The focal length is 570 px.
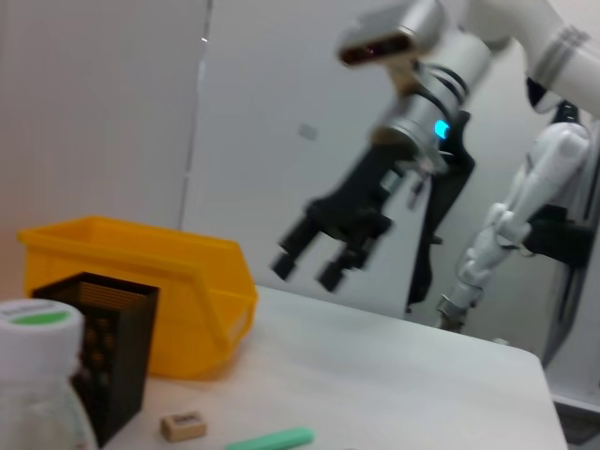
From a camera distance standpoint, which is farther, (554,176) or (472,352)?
(554,176)

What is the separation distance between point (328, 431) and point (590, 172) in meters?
1.71

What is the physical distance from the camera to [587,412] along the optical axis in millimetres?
1818

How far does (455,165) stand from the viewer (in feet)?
7.19

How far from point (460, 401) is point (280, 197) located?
439 millimetres

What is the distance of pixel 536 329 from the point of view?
243.0 cm

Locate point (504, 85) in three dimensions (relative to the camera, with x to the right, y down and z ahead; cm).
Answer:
(85.8, -57.7, 234.5)

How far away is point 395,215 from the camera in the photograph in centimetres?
88.1

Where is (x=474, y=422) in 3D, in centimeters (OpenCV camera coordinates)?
(17.8, 19.2, 56.7)

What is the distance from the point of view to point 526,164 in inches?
78.68

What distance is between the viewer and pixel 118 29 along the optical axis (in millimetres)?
734

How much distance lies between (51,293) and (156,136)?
0.46m

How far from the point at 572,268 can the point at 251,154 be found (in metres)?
1.41

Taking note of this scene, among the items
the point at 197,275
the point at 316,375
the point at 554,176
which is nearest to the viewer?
the point at 197,275

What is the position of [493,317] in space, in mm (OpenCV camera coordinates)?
(860, 388, 2478)

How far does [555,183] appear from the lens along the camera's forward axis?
179.2 cm

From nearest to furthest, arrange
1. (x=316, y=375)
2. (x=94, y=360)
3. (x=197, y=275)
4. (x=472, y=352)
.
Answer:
(x=94, y=360), (x=197, y=275), (x=316, y=375), (x=472, y=352)

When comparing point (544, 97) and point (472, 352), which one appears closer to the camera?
point (472, 352)

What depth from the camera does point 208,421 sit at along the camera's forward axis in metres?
0.49

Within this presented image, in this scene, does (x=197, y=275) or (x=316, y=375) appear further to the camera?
(x=316, y=375)

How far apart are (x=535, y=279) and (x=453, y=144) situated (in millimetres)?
704

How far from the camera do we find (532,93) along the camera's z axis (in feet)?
6.48

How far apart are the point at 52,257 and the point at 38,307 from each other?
0.38 metres
